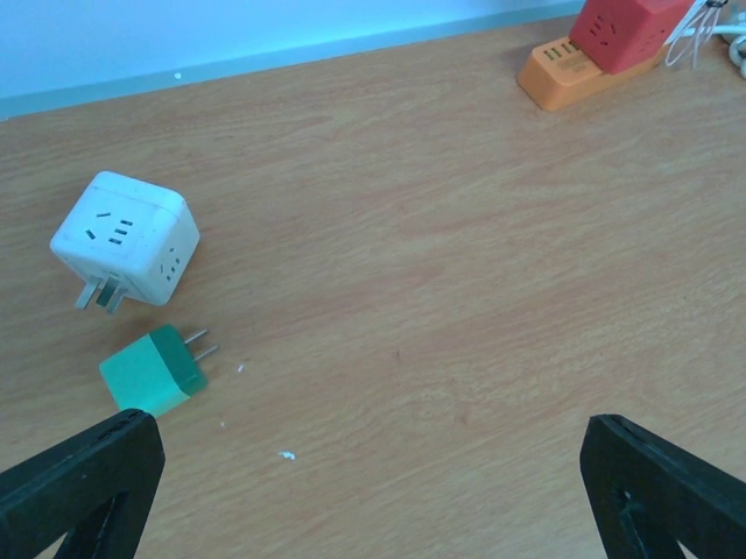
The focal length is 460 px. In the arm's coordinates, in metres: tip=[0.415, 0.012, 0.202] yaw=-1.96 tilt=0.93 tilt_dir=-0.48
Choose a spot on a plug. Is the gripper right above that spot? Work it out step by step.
Plug: pixel (154, 375)
Where the gripper would land: (335, 482)
Error right in the picture ≈ -0.104 m
Error up in the picture ≈ 0.051 m
Picture right, in the arm's axes = (cos(yaw), sin(yaw)) = (cos(-1.96), sin(-1.96)) = (-0.379, -0.925)
Picture up, in the arm's axes = (-sin(yaw), cos(yaw)) = (0.925, -0.379)
Move = error right × picture right + error up × picture up = -0.104 × (-0.379, -0.925) + 0.051 × (0.925, -0.379) = (0.087, 0.077) m
Target = tip + move = (0.415, 0.012) + (0.087, 0.077) = (0.502, 0.089) m
Distance to move = √(0.087² + 0.077²) = 0.116 m
Lined up (within 0.02 m)? 0.116 ≥ 0.02, so no
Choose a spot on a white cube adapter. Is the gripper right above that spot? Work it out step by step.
White cube adapter: pixel (128, 238)
Where the gripper would land: (335, 482)
Error right in the picture ≈ -0.123 m
Error up in the picture ≈ 0.119 m
Picture right, in the arm's axes = (cos(yaw), sin(yaw)) = (cos(-1.96), sin(-1.96)) = (-0.379, -0.925)
Picture up, in the arm's axes = (-sin(yaw), cos(yaw)) = (0.925, -0.379)
Move = error right × picture right + error up × picture up = -0.123 × (-0.379, -0.925) + 0.119 × (0.925, -0.379) = (0.157, 0.069) m
Target = tip + move = (0.415, 0.012) + (0.157, 0.069) = (0.572, 0.081) m
Distance to move = √(0.157² + 0.069²) = 0.171 m
Lined up (within 0.02 m)? 0.171 ≥ 0.02, so no
